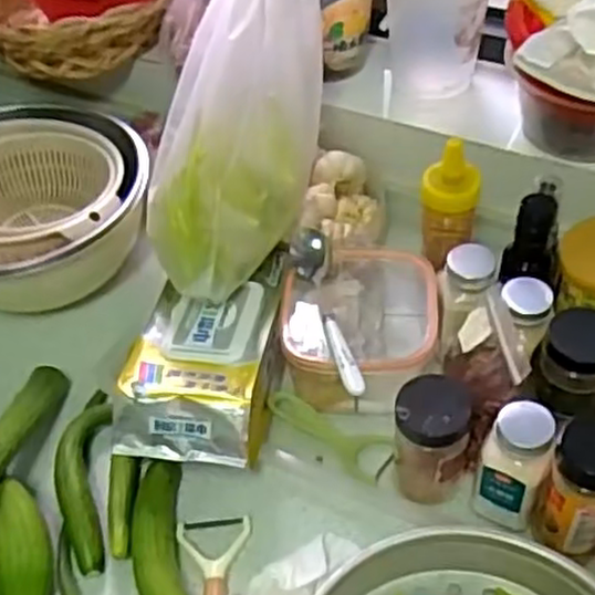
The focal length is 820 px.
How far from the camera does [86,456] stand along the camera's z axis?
2.377 ft

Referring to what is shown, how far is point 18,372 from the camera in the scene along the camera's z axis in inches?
32.57

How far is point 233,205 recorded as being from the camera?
27.47 inches

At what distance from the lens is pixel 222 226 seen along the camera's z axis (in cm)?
69.4

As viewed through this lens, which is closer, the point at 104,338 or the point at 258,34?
the point at 258,34

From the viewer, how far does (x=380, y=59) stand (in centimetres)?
93.7

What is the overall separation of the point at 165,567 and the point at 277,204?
322 mm

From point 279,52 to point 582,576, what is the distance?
480 mm

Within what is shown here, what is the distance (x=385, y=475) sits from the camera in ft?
2.319

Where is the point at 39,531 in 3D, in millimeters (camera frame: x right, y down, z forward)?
(-208, 189, 652)

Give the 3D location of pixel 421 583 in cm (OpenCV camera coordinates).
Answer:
(9.7, 22.4, 62.9)

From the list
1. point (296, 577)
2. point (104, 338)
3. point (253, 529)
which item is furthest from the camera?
point (104, 338)

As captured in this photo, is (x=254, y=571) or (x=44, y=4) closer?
(x=254, y=571)

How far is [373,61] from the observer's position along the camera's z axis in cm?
93.7

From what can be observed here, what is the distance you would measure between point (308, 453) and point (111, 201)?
1.013 feet

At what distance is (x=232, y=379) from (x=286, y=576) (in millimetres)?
160

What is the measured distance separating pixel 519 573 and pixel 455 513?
0.077m

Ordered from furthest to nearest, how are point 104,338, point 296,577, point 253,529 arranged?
point 104,338 → point 253,529 → point 296,577

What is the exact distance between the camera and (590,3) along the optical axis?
70.2 cm

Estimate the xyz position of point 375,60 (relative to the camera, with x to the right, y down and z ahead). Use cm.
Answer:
(8.7, -26.5, 93.8)

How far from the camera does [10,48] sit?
910 mm

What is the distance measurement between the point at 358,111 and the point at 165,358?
0.363 m
